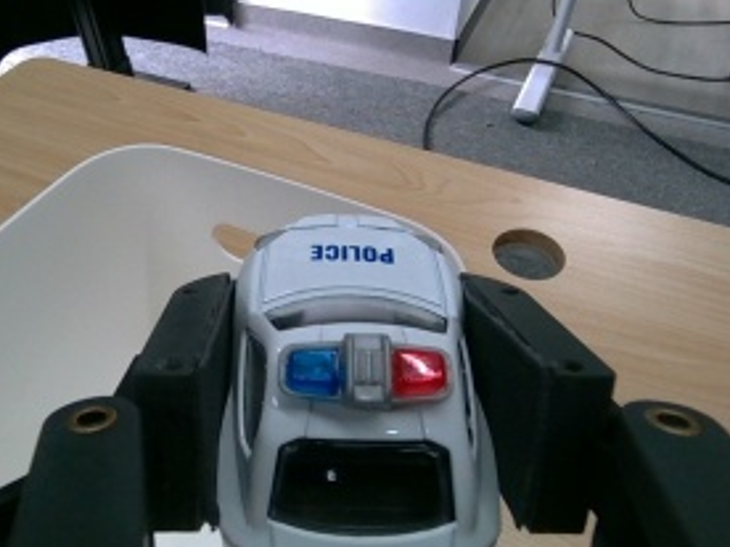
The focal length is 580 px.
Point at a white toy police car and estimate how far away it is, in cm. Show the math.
Position in the image: (361, 490)
Edge pixels: (228, 406), (477, 406)
Apparent size = 477 - 228 = 249 px
Actual size ≈ 3.7 cm
Depth = focal length * actual size / apparent size = 580 * 3.7 / 249 = 8.6 cm
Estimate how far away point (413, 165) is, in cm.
47.7
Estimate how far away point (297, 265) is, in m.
0.093
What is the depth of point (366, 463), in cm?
7.9
